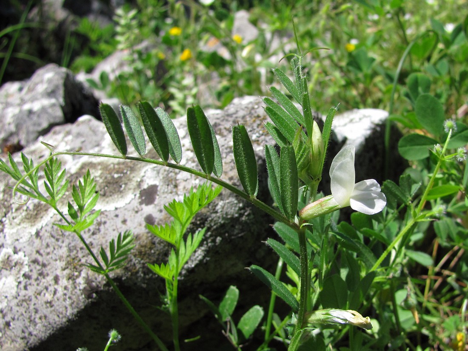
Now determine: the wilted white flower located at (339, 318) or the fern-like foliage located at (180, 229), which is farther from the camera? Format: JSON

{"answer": "fern-like foliage"}

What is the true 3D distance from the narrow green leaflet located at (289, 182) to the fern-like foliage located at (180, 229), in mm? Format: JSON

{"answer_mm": 59}

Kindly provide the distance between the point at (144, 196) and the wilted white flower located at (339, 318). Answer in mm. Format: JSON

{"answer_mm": 110}

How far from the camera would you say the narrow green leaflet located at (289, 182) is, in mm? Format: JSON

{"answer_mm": 175}

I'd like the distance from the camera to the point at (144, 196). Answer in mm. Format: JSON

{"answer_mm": 262}

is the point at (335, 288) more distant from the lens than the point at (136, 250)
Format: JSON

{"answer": false}

